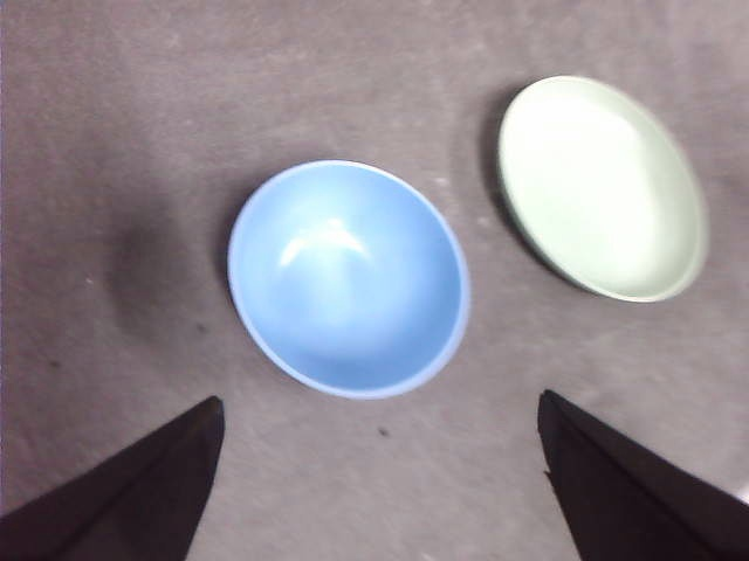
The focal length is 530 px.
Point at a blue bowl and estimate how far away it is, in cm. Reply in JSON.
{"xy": [349, 271], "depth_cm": 34.0}
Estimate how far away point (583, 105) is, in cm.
46.5
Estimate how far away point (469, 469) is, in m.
0.337
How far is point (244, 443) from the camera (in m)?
0.295
